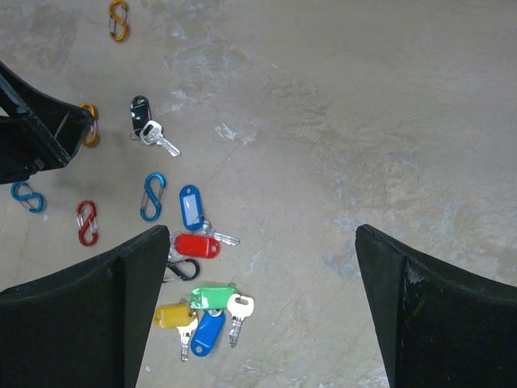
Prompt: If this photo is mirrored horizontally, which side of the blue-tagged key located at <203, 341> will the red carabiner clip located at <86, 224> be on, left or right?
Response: right

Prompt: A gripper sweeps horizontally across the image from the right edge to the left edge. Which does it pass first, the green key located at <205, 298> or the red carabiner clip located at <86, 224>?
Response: the green key

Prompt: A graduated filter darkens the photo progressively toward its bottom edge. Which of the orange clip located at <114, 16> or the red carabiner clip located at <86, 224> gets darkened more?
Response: the red carabiner clip

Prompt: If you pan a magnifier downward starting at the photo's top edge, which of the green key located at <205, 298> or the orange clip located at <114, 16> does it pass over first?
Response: the orange clip

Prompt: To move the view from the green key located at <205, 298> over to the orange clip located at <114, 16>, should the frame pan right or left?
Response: left

